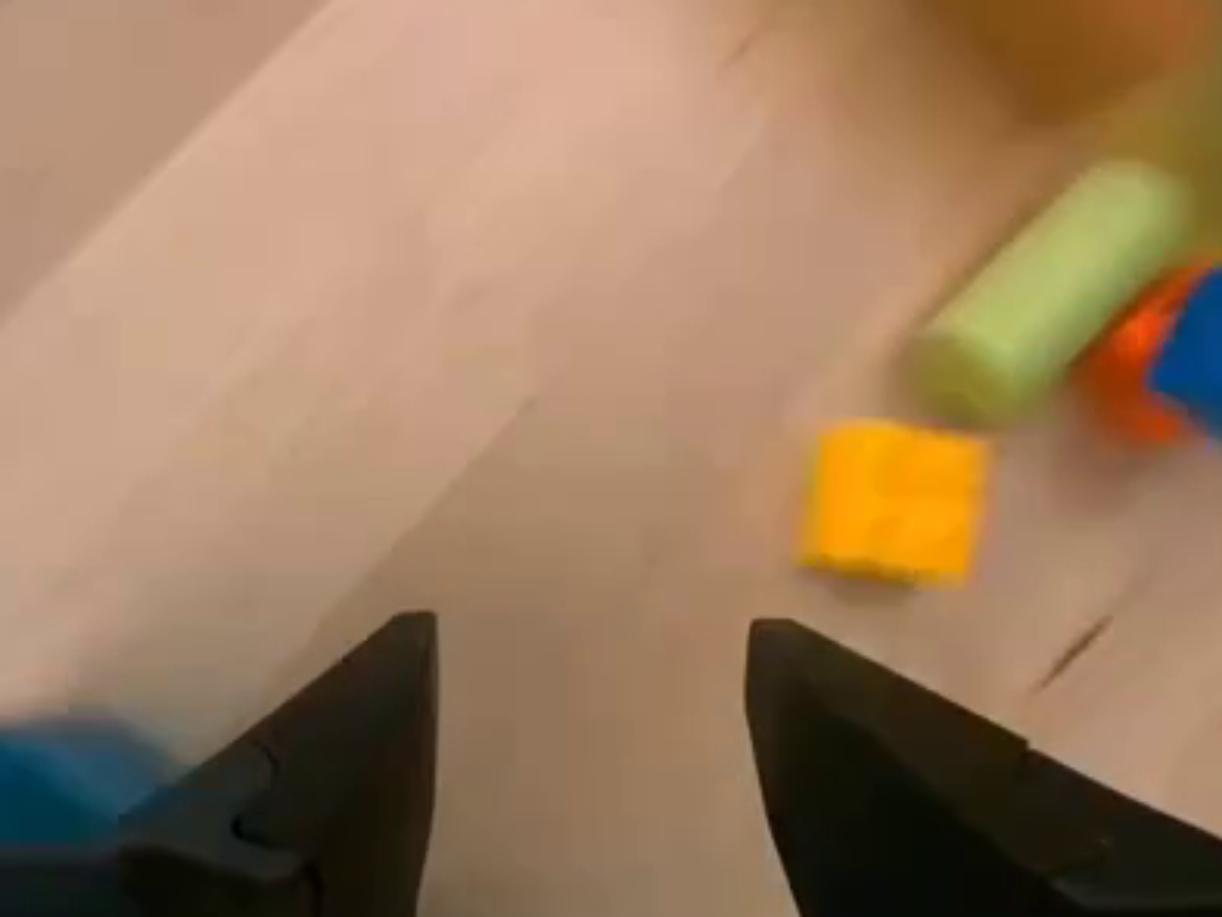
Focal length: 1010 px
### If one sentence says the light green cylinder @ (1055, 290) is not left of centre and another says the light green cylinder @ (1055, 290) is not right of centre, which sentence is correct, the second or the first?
The first.

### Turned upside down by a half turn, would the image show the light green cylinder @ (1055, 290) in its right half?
No.

